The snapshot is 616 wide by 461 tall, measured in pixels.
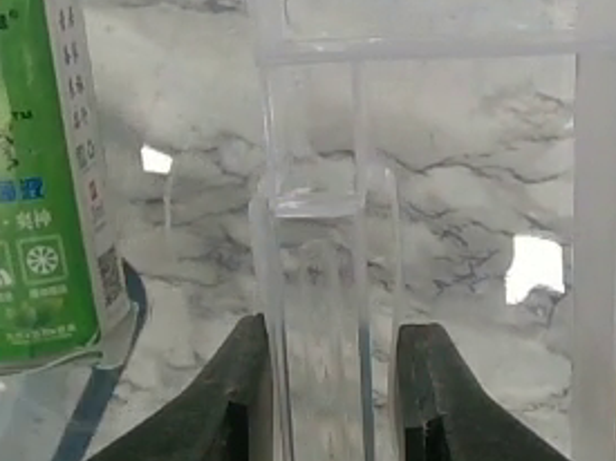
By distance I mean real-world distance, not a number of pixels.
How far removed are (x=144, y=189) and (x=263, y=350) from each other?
19.8 centimetres

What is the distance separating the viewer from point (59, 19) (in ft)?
0.431

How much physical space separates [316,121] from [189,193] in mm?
54

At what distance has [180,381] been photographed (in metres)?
0.326

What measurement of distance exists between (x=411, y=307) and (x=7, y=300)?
0.651 feet

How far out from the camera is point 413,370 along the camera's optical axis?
118 millimetres

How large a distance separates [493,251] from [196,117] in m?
0.115

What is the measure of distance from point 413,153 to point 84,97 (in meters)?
0.183

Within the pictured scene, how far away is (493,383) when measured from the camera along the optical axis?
1.041 feet

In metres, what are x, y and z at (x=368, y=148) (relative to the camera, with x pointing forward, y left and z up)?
(0.304, -0.021, 0.028)

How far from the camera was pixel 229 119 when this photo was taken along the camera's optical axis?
312 millimetres

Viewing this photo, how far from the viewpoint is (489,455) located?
86 millimetres

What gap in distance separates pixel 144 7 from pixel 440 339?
0.709 feet

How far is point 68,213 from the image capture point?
0.134 meters

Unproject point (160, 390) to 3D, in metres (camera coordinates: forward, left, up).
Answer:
(0.327, 0.053, -0.058)

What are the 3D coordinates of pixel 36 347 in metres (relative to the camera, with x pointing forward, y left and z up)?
(0.139, 0.041, -0.018)

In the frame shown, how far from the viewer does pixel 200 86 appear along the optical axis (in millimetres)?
312

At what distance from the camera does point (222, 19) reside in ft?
1.010
